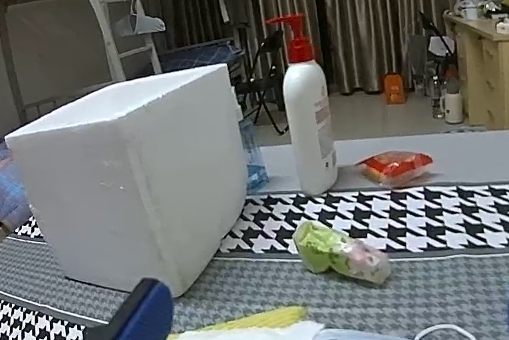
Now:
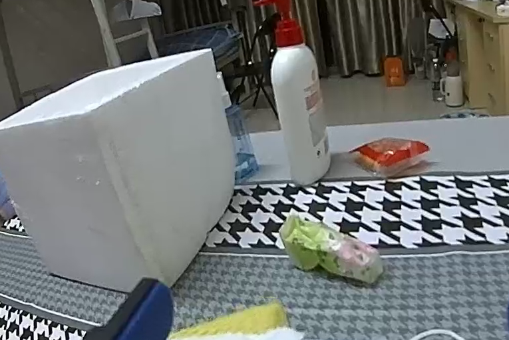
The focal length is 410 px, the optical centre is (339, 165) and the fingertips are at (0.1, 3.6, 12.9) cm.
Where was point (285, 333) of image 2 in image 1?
[307, 325]
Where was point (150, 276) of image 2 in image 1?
[153, 277]
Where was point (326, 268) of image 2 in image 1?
[337, 270]
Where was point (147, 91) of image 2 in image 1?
[169, 101]
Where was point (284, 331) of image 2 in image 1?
[306, 323]
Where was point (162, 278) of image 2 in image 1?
[176, 280]
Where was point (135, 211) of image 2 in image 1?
[157, 216]
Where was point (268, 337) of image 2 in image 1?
[291, 329]
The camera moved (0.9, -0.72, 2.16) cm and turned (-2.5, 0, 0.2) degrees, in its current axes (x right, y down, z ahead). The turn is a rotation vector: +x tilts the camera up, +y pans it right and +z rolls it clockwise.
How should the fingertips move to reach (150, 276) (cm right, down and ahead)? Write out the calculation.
Same point in image 1: (153, 277)
Lens distortion: too large to triangulate
Estimated depth ≈ 28.7 cm
Right of the camera ≈ -14.8 cm
Down from the camera ≈ 8.6 cm
Offset = (right, down, depth) - fingertips = (-14.8, 8.6, 28.7) - (0.1, 3.6, 12.9) = (-14.9, 5.0, 15.8) cm
Between the fingers? no
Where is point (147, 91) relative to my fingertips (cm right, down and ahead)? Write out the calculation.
Same point in image 1: (169, 101)
Lens distortion: too large to triangulate
Estimated depth ≈ 27.6 cm
Right of the camera ≈ -14.3 cm
Down from the camera ≈ -5.5 cm
Offset = (right, down, depth) - fingertips = (-14.3, -5.5, 27.6) - (0.1, 3.6, 12.9) = (-14.4, -9.1, 14.7) cm
Between the fingers? no
